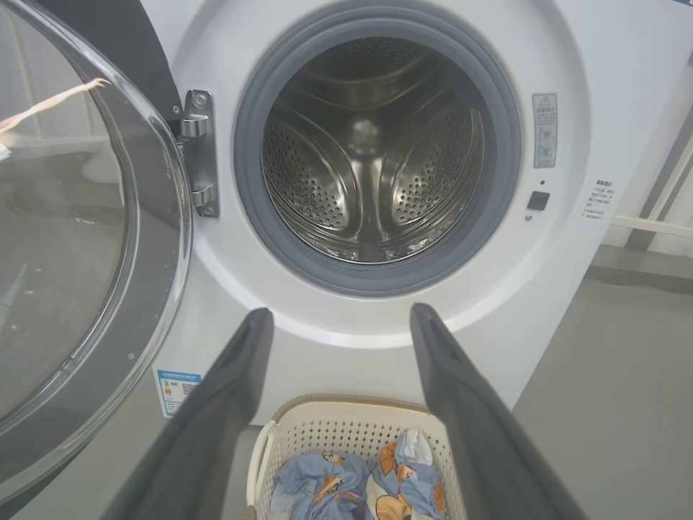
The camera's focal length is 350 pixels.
Q1. How far is it from the spot at pixel (345, 292) over to the door located at (11, 253)? Round it.
A1. About 35 cm

Q2. Need depth of the door located at (11, 253) from the camera. Round it.
A2. About 23 cm

Q3. What is the Euclidean distance between the spot at pixel (655, 67) and the spot at pixel (586, 292)? Round it.
A3. About 109 cm

Q4. Need the camera-distance difference: the spot at pixel (670, 266) minus the spot at pixel (70, 39). Round it.
A4. About 119 cm

Q5. Distance of the spot at pixel (70, 39) relative to the spot at pixel (670, 266)? Round it.
A5. About 189 cm

Q6. What's the range from the camera to the spot at pixel (655, 67)? Round it.
A6. About 36 cm

